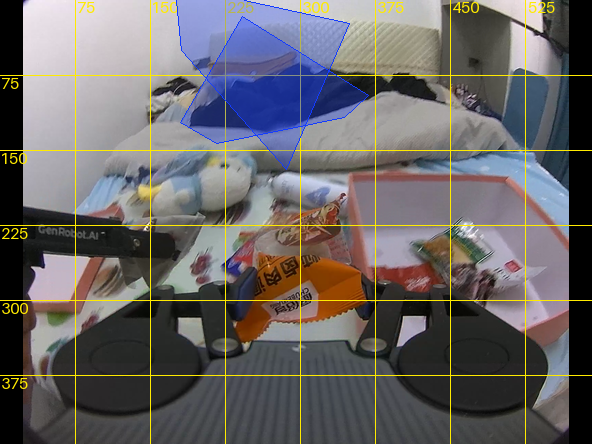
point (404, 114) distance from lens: 73.5 cm.
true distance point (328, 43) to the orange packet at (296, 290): 195.7 cm.
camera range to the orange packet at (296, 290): 11.9 cm.
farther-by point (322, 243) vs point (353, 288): 2.8 cm.
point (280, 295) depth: 12.0 cm.
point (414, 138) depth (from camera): 60.5 cm.
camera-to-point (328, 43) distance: 157.9 cm.
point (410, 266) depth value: 36.8 cm.
